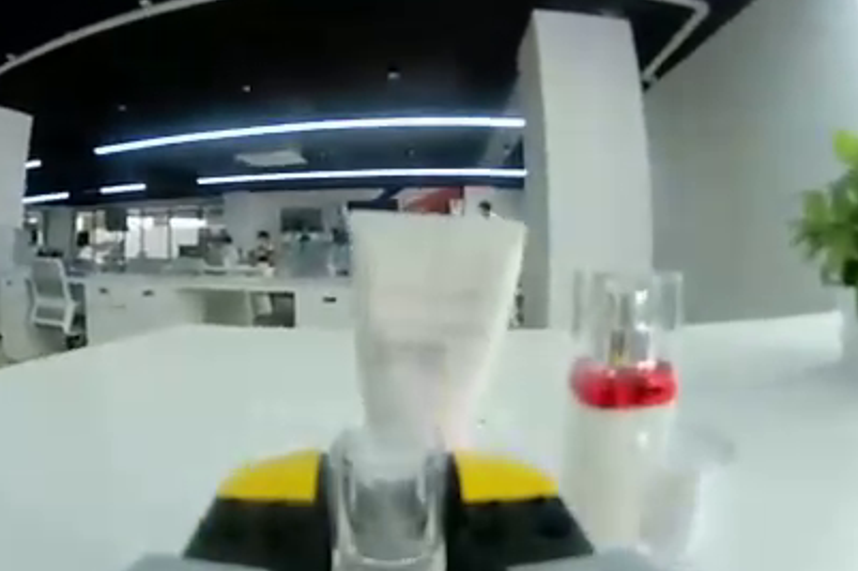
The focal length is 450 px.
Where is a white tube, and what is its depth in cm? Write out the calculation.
Position in the image: (437, 276)
Opposite edges: (356, 333), (503, 333)
Size in pixels = 503 − 356 = 147 px
True size ≈ 5.0 cm
Depth = focal length × true size / size in pixels = 450 × 5.0 / 147 = 15.3 cm
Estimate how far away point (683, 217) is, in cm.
288.7
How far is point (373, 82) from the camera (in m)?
3.947
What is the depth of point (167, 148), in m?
4.704
